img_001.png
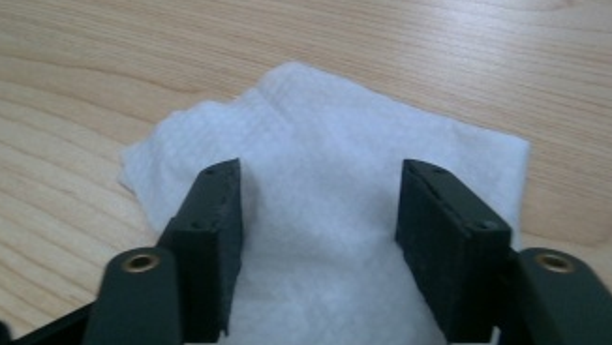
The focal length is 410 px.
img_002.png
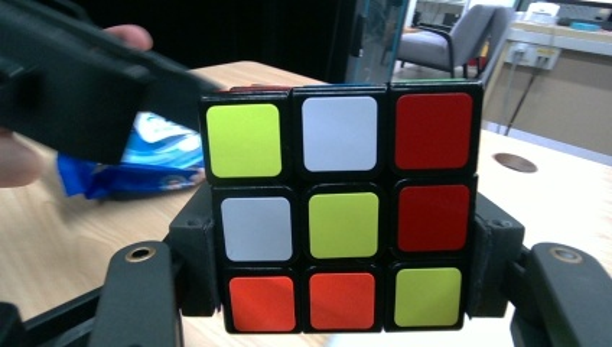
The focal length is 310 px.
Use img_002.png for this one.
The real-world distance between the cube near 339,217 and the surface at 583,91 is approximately 162 cm.
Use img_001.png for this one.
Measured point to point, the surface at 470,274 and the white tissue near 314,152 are 6 cm apart.
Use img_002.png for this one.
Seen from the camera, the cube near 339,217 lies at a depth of 7 cm.
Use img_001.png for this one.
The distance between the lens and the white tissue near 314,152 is 12 cm.
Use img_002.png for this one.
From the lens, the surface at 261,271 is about 7 cm away.
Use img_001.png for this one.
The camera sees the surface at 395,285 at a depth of 9 cm.
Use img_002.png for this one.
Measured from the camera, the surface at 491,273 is 7 cm away.
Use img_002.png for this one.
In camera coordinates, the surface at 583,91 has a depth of 122 cm.
